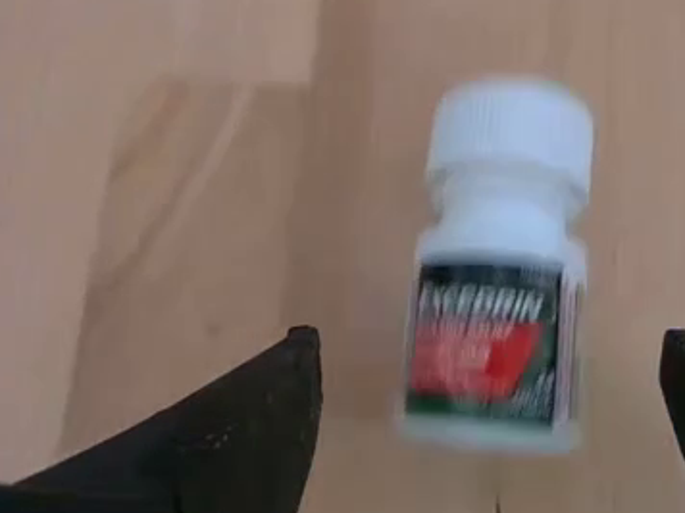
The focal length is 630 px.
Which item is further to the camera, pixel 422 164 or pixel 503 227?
pixel 422 164

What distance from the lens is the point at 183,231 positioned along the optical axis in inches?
6.09

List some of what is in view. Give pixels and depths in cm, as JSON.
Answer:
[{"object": "fallen white bottle", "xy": [497, 266], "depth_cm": 10.3}]

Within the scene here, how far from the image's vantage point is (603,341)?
5.25 inches

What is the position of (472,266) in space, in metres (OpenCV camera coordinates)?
(0.022, 0.002, 0.104)

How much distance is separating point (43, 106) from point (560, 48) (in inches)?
5.10

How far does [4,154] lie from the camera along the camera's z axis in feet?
0.545

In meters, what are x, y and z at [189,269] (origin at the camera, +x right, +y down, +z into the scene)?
(-0.035, 0.003, 0.153)

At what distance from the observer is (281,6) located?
6.40 inches

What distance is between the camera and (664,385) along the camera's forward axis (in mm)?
99

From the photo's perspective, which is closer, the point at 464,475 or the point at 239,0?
the point at 464,475

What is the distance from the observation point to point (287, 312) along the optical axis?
0.482ft

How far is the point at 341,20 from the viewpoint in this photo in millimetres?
159

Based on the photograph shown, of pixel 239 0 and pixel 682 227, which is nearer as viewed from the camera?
pixel 682 227

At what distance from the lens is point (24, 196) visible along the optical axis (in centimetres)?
16.3

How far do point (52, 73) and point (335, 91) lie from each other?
0.236ft

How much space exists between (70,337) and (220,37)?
0.265ft

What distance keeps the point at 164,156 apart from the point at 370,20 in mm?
61
